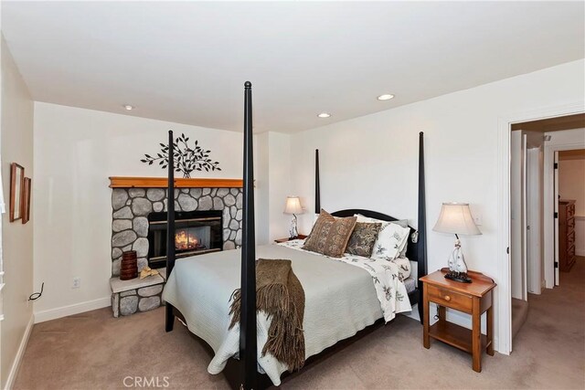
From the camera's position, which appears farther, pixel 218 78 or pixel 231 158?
pixel 231 158

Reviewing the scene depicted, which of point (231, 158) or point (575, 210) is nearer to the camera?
point (231, 158)

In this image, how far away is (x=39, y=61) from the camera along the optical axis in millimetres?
2055

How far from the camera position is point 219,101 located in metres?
2.95

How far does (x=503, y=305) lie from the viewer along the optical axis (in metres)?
2.40

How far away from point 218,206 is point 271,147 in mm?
1268

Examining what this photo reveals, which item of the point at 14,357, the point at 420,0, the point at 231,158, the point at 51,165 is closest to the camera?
the point at 420,0

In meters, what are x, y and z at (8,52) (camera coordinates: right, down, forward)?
(-1.94, -0.97, 1.89)

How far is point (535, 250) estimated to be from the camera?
3.62 meters

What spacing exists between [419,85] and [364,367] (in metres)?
2.45

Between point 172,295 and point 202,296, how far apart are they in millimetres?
706

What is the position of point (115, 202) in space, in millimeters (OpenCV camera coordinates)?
(-2171, 90, 3410)

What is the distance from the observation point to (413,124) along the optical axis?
304cm

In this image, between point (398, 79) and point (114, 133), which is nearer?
point (398, 79)

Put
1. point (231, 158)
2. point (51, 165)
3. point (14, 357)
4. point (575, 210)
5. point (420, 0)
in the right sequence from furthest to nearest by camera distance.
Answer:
1. point (575, 210)
2. point (231, 158)
3. point (51, 165)
4. point (14, 357)
5. point (420, 0)

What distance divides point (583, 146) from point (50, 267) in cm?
655

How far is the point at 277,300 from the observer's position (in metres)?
1.73

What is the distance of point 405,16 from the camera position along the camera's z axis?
154 centimetres

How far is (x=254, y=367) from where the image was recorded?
1.62 m

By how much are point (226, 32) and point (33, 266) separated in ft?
10.4

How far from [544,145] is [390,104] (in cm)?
256

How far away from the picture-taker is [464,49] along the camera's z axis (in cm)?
190

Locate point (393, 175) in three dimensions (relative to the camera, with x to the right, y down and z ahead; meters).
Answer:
(1.18, -0.22, 3.24)
